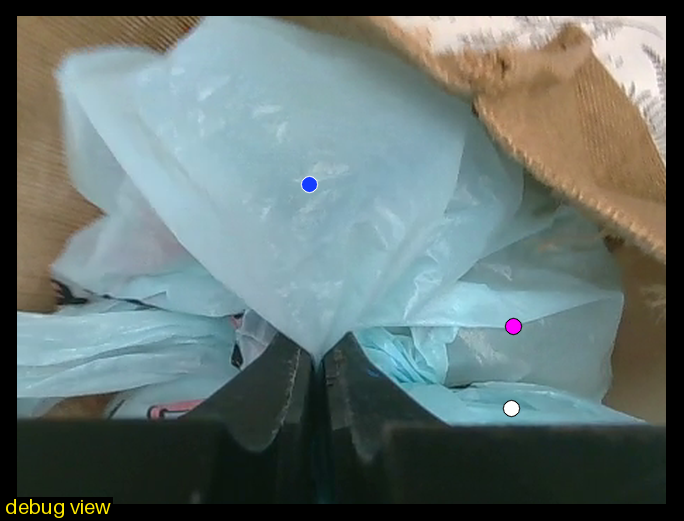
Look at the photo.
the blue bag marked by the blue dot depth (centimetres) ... 15
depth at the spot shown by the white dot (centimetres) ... 15
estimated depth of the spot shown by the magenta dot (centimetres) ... 16
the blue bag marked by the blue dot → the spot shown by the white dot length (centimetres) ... 8
